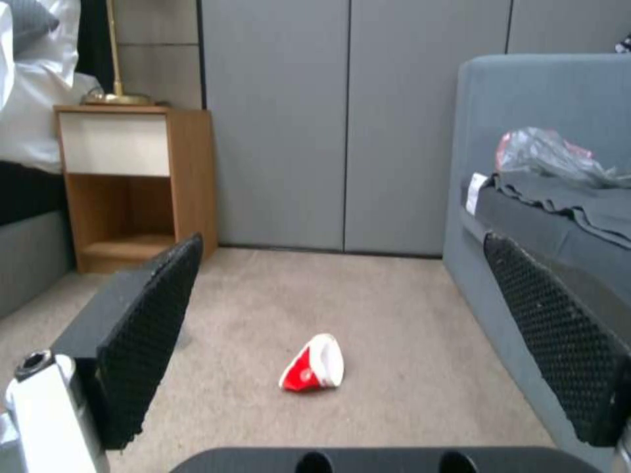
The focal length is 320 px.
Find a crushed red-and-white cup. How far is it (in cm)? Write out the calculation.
Position in the image: (314, 372)
Edge pixels: (287, 366), (343, 358)
Size in the image = sqrt((343 - 287)^2 + (366 - 358)^2) = 57 px
Actual size ≈ 12.4 cm
Depth = focal length * actual size / size in the image = 320 * 12.4 / 57 = 69.6 cm
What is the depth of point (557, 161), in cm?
76.9
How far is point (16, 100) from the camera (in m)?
0.876
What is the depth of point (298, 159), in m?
1.280
